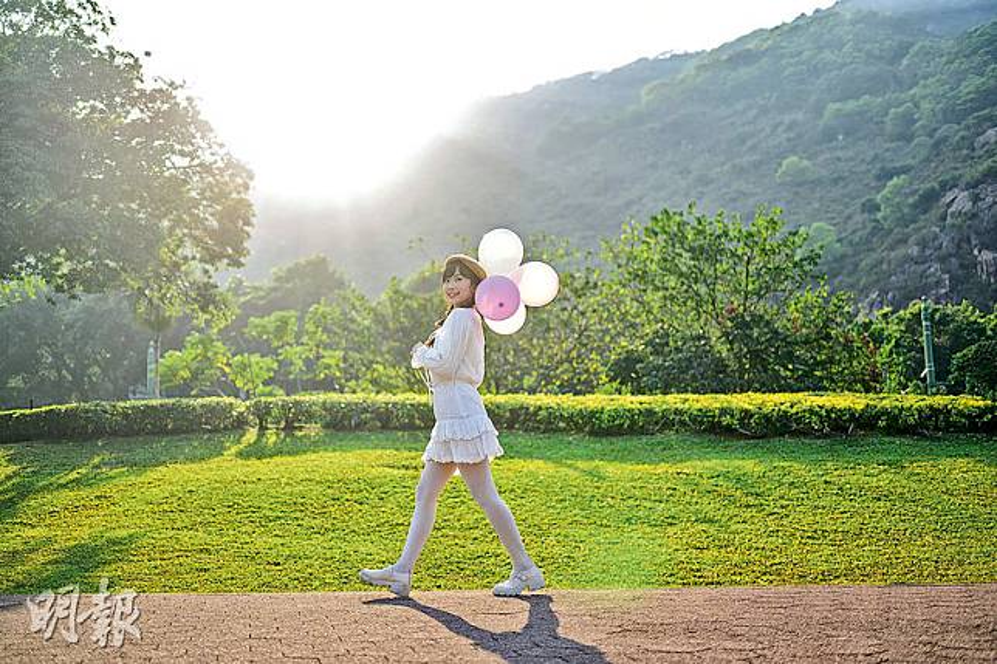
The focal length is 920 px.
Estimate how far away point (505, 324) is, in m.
5.719
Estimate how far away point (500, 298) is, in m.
5.461
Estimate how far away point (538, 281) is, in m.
5.871
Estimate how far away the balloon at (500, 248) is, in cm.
593.8
